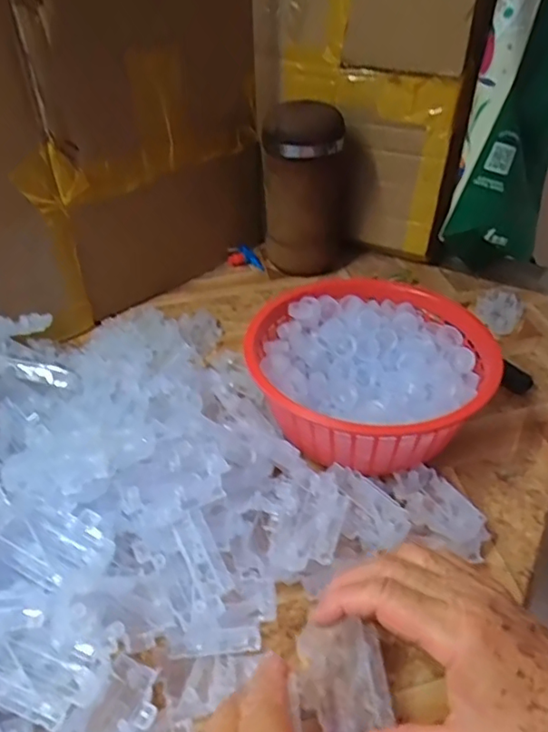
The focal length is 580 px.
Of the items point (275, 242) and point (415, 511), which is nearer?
point (415, 511)

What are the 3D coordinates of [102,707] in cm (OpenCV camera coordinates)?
(-8.9, 17.8, 30.2)

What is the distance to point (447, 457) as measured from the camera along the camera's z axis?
0.458 metres

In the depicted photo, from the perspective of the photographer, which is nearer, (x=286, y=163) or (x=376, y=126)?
(x=286, y=163)

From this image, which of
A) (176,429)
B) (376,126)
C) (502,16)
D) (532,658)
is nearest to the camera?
(532,658)

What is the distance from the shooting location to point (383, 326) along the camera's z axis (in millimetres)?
493

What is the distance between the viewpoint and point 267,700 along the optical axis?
24.0cm

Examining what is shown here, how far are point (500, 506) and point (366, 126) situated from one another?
1.546 ft

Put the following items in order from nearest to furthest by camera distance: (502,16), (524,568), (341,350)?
(524,568) → (341,350) → (502,16)

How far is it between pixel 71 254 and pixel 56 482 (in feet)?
0.908

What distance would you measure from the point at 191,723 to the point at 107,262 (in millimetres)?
462

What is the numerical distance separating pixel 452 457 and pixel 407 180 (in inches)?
14.96

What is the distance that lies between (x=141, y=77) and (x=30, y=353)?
27.8cm

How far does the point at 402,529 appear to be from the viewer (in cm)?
37.6

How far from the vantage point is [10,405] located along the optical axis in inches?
17.42

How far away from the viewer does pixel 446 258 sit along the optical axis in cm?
70.6

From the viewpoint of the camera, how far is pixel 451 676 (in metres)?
0.270

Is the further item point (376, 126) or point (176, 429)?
point (376, 126)

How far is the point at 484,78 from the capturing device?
594mm

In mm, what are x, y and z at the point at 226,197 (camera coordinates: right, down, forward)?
(-57, -200, 688)

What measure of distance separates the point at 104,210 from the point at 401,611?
18.72 inches

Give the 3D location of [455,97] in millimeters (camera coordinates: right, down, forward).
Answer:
(195, -289, 625)

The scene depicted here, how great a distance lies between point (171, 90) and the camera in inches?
22.57
